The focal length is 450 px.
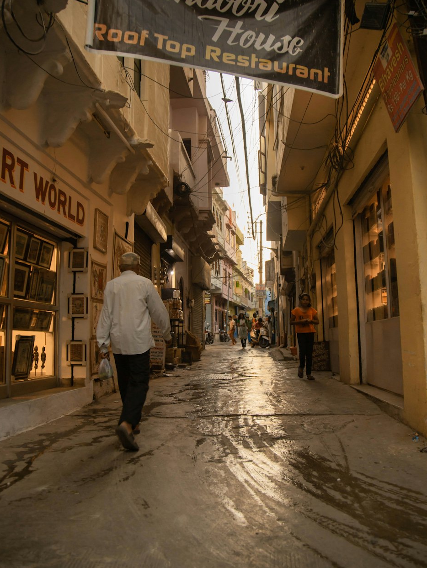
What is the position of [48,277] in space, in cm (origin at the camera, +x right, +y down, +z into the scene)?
(-216, -9, 590)

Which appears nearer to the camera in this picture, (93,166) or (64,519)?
(64,519)

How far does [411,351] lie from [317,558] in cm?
258

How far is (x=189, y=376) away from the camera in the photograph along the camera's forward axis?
9689 millimetres

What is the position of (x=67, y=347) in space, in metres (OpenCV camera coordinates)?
(-1.98, 0.87, 6.12)

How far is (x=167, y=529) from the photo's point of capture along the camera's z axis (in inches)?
89.1

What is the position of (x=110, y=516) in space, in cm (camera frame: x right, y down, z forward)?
(-55, 124, 242)

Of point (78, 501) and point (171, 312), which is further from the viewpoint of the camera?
point (171, 312)

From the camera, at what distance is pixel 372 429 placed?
4272mm

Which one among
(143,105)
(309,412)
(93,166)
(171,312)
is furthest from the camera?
(171,312)

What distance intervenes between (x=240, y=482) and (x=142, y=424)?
1.95 m

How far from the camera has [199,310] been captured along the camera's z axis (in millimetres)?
22655

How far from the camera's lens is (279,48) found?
153 inches

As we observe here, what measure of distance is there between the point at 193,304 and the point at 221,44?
16.7m

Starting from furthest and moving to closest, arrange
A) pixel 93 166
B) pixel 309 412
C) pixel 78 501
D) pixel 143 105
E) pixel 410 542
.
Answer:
pixel 143 105 > pixel 93 166 > pixel 309 412 > pixel 78 501 > pixel 410 542

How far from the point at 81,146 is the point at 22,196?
6.53 ft

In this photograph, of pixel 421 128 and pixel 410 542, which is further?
pixel 421 128

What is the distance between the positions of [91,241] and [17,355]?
2069mm

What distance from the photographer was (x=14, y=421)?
4.27 metres

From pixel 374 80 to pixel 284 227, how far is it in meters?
9.74

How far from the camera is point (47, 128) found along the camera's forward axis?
17.1 feet

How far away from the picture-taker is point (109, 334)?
4255 mm

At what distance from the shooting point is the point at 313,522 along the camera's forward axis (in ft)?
7.68
